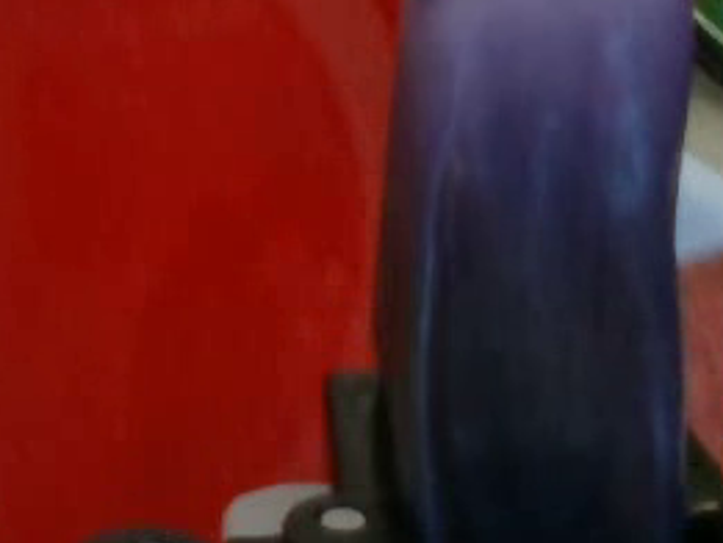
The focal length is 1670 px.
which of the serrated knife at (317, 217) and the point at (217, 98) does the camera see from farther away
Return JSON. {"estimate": null}
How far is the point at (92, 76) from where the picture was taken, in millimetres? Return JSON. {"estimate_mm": 368}
